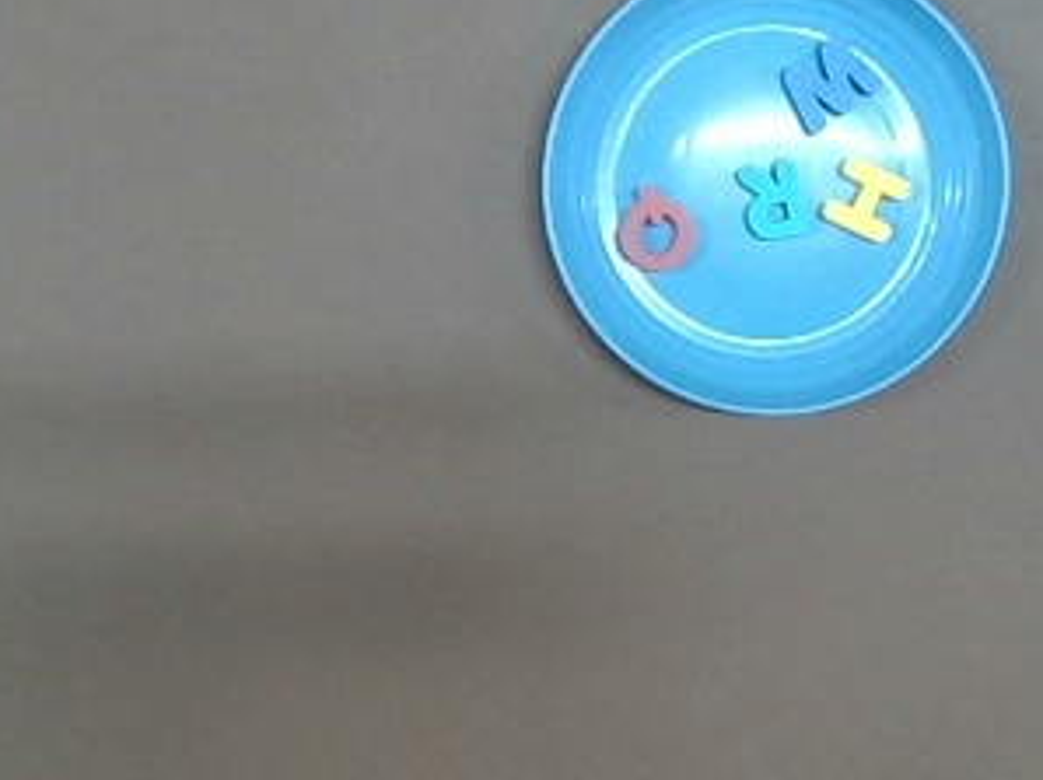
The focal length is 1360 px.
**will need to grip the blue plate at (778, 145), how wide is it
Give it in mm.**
Best guess: 199 mm.

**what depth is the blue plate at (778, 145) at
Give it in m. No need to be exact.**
0.58 m, roughly.

